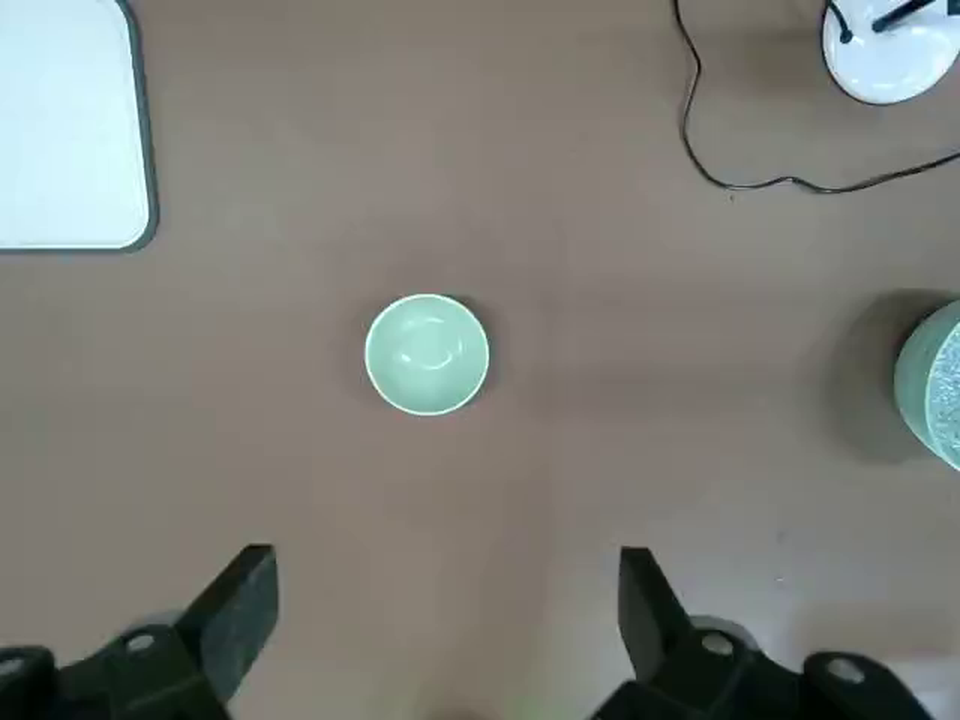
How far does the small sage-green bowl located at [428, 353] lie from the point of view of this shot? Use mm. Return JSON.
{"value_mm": 600}

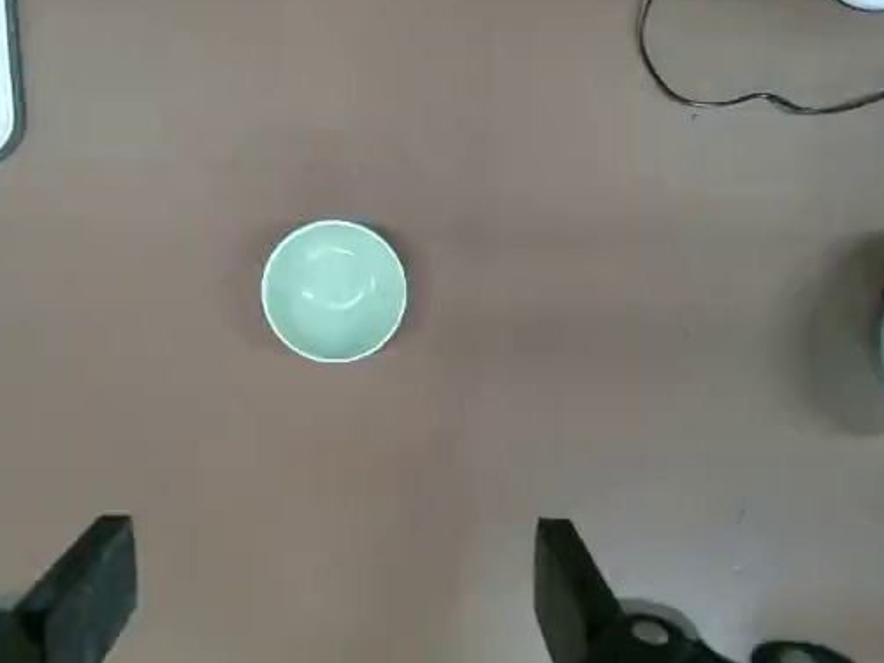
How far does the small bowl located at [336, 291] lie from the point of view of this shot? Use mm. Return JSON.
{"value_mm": 601}

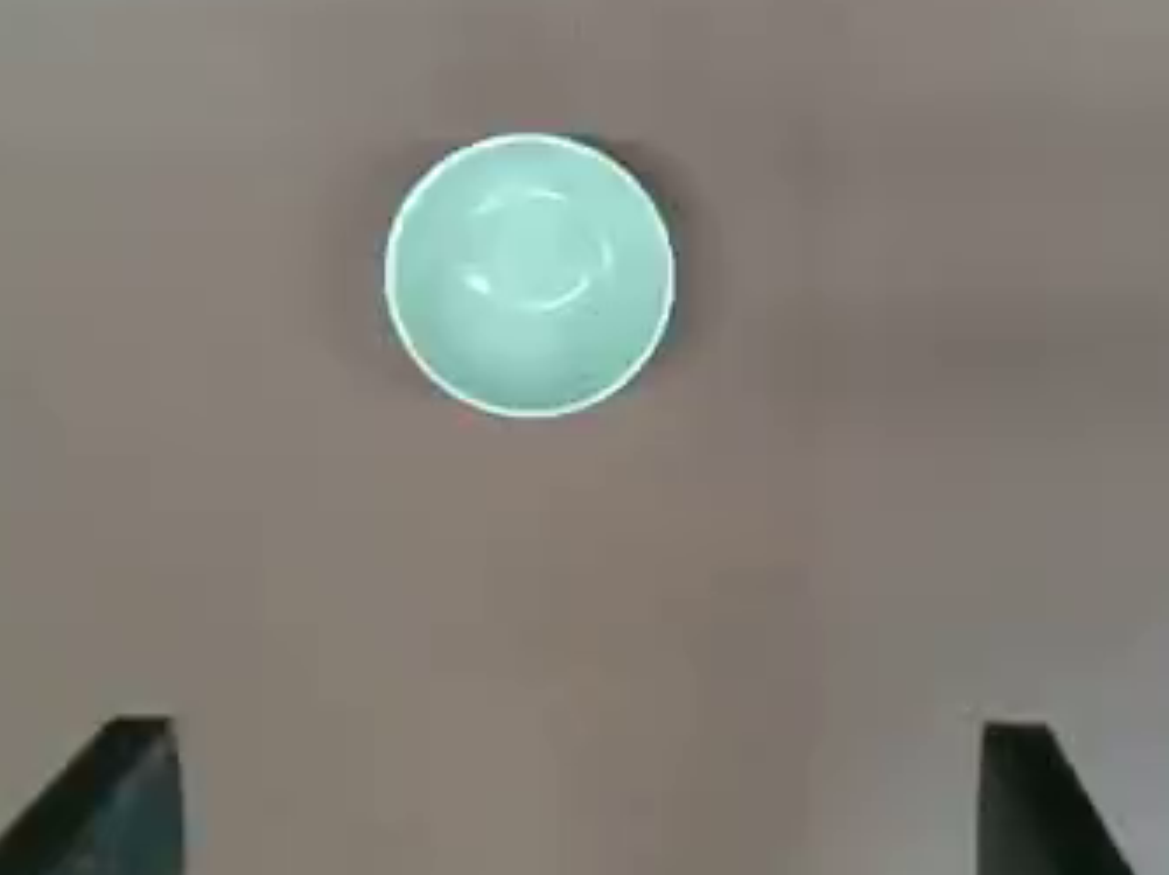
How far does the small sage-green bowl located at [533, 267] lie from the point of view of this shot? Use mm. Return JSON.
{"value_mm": 599}

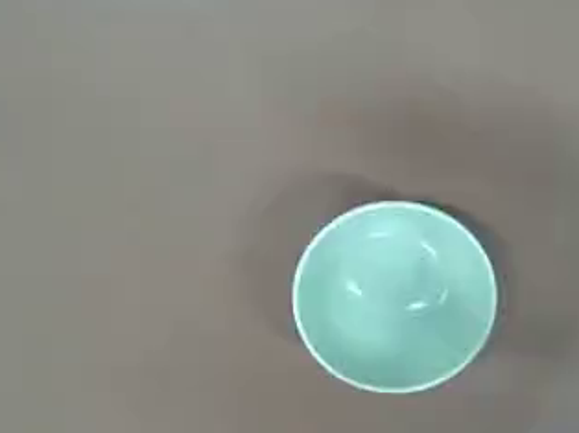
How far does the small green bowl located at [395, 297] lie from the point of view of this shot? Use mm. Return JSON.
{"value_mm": 458}

